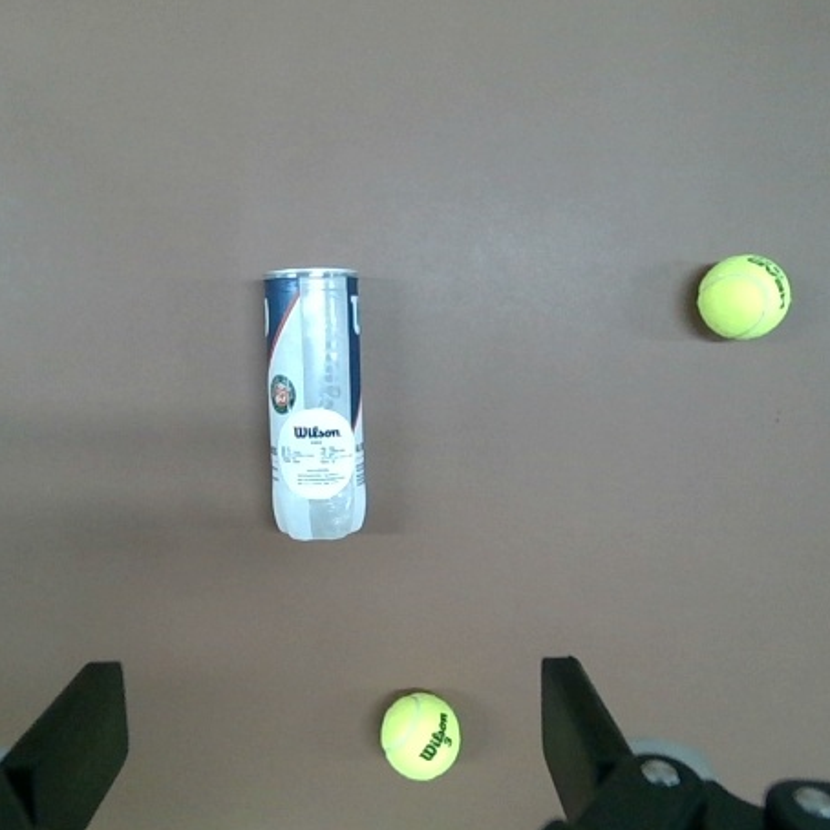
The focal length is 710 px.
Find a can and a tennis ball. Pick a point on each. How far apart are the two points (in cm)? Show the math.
Can: pixel (309, 304), depth ≈ 52.5 cm
Tennis ball: pixel (744, 295), depth ≈ 53.7 cm
Difference in the image plane ≈ 33.1 cm
Depth difference = 53.7 - 52.5 = 1.2 cm
Distance = sqrt(difference in the image plane^2 + depth difference^2) = sqrt(33.1^2 + 1.2^2) = 33.1 cm
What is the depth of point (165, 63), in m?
0.572
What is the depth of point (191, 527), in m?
0.618
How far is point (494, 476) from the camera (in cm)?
61.2
